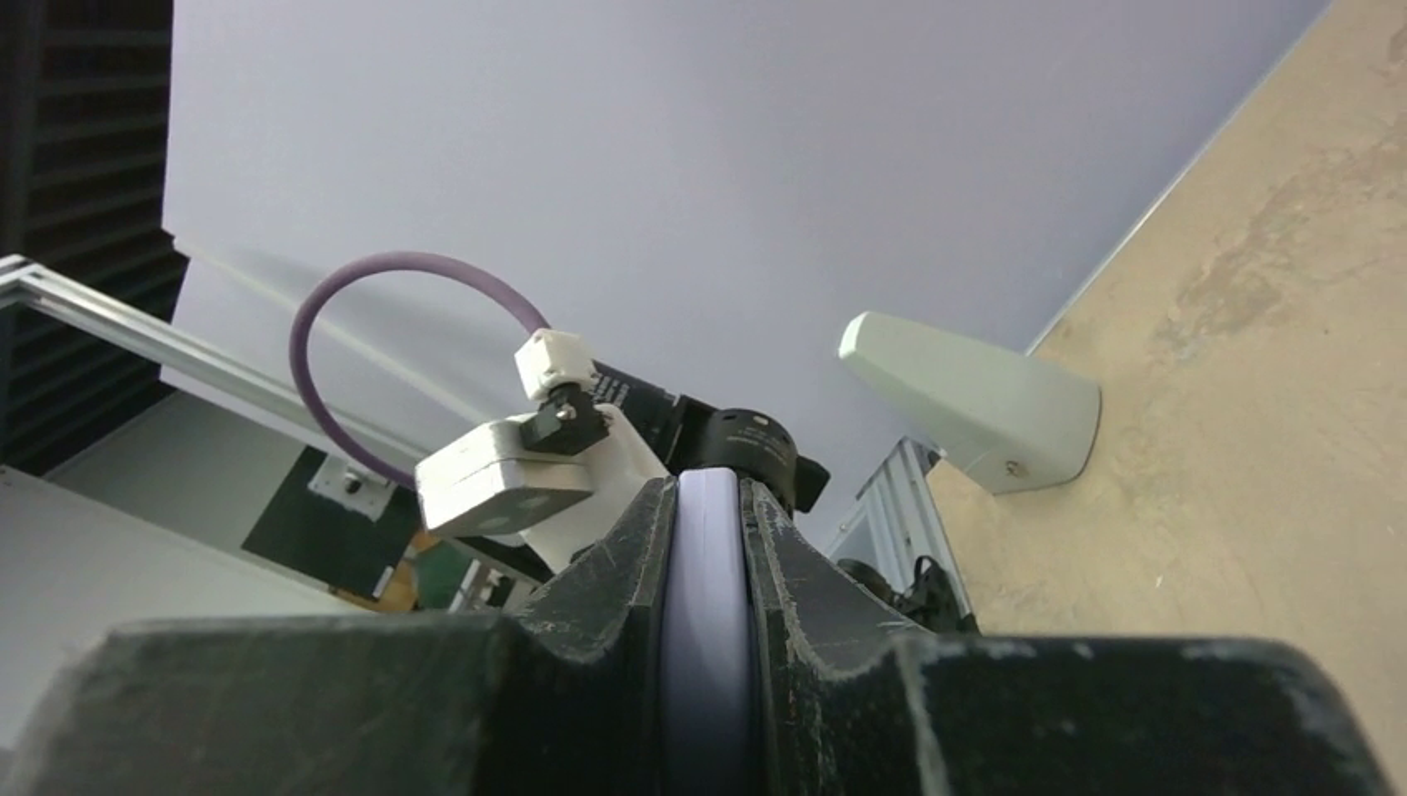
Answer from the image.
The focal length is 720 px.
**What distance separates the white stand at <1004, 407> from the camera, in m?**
0.548 m from the camera.

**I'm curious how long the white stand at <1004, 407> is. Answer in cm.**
Somewhere around 18.0 cm.

